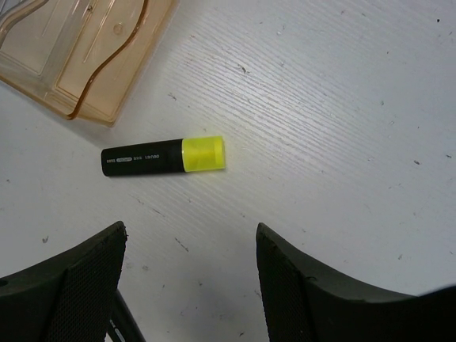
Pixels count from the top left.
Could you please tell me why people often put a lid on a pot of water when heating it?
A lid keeps the heat in, so the water boils sooner.
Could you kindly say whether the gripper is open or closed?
It is open.
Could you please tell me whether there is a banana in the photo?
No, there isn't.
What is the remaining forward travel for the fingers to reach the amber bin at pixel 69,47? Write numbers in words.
eight inches
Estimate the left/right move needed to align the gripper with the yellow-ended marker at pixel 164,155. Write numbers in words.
one inch to the left
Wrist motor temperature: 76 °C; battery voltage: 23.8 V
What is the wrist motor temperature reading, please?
76 °C
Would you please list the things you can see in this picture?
I can see a black and yellow highlighter, part of a clear amber tray, a dark object partly hidden at the bottom, and two black gripper fingers on a pale speckled surface.
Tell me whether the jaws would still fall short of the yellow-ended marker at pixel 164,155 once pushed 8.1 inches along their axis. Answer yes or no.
no
